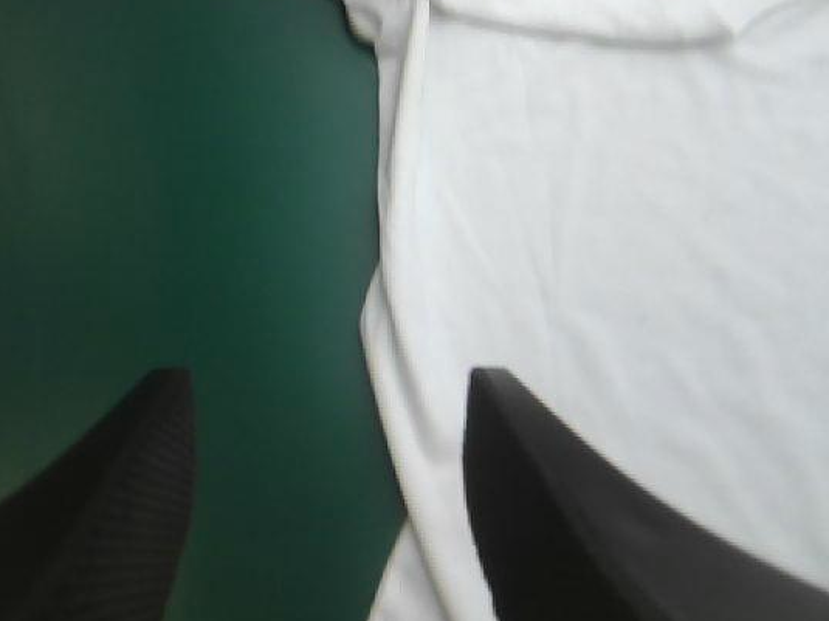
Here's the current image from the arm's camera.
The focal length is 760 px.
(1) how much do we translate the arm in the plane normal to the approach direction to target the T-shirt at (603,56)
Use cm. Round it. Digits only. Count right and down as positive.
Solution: (15, -1)
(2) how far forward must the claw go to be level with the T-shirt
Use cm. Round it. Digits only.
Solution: 33
